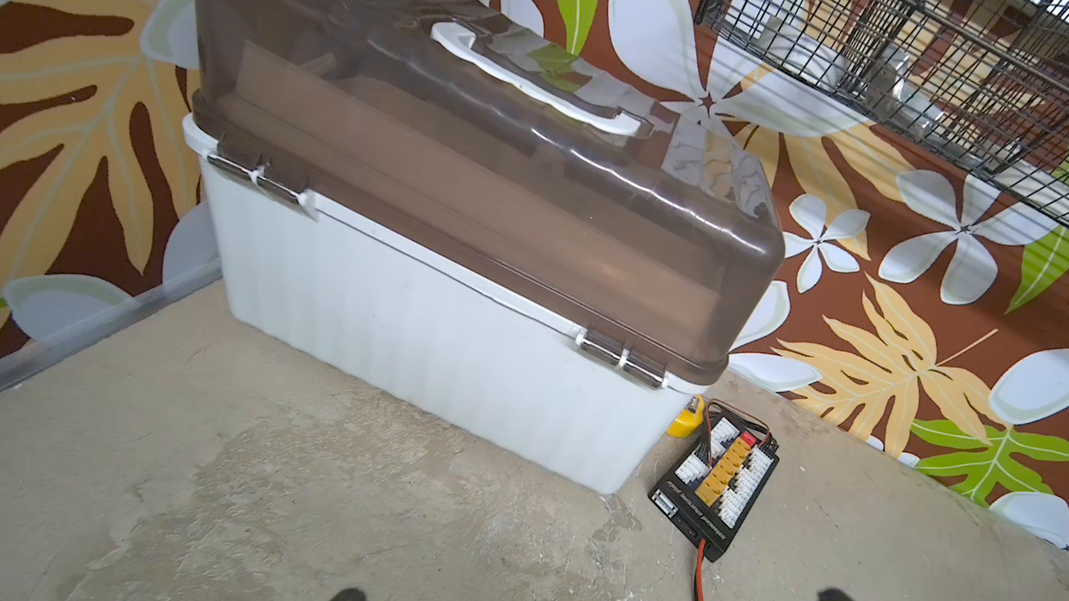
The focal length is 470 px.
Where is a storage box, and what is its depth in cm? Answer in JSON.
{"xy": [503, 240], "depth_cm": 24.9}
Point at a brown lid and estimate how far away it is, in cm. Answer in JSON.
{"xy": [410, 104], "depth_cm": 22.6}
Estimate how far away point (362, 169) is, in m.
0.25
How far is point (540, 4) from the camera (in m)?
0.45
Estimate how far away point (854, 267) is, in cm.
49.8
